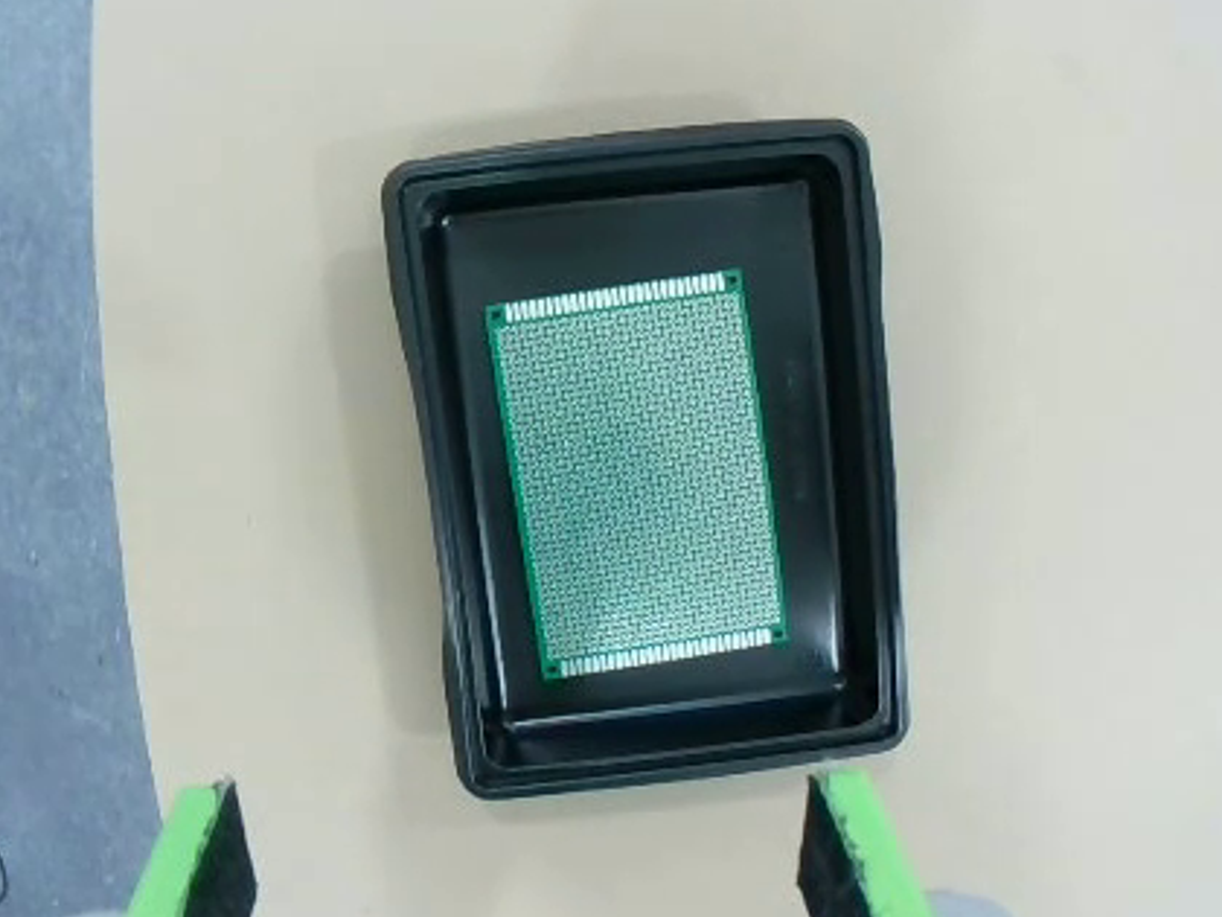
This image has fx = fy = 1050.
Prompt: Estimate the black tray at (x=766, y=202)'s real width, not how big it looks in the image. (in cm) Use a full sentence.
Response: The physical width of the black tray at (x=766, y=202) comes out to 13.5 cm.

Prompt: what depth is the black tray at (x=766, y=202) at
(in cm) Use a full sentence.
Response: The camera is separated from the black tray at (x=766, y=202) by 30.8 cm.

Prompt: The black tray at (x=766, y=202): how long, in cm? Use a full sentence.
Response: The overall length of the black tray at (x=766, y=202) works out to 19.1 cm.

